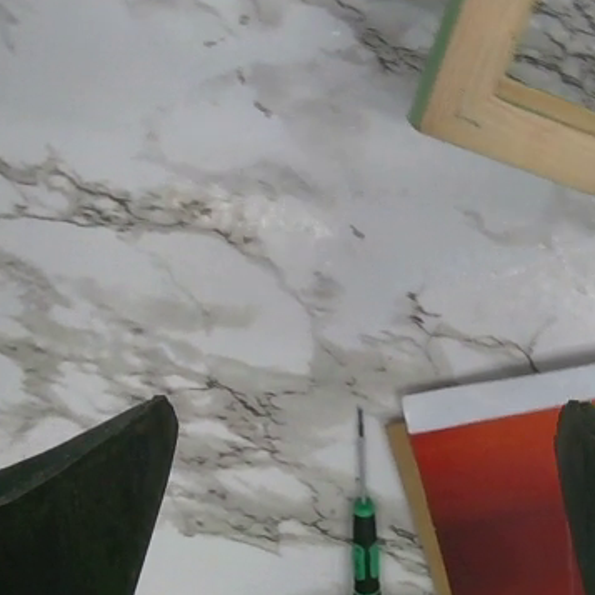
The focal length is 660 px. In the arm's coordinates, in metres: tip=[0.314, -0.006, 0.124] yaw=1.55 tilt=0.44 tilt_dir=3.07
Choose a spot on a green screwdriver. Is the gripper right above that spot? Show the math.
Green screwdriver: at (364, 570)
Spot straight below the gripper: (372, 264)
Offset right in the image ≈ -0.006 m
Offset up in the image ≈ -0.147 m
Image right, in the arm's axes = (cos(yaw), sin(yaw)) = (cos(1.55), sin(1.55)) = (0.021, 1.000)
Image up, in the arm's axes = (-sin(yaw), cos(yaw)) = (-1.000, 0.021)
Move = offset right × image right + offset up × image up = -0.006 × (0.021, 1.000) + (-0.147) × (-1.000, 0.021) = (0.147, -0.009) m
New position = tip + move = (0.314, -0.006) + (0.147, -0.009) = (0.461, -0.015) m
Distance to move = √(0.147² + (-0.009)²) = 0.147 m
Lined up (within 0.02 m)? 0.147 ≥ 0.02, so no
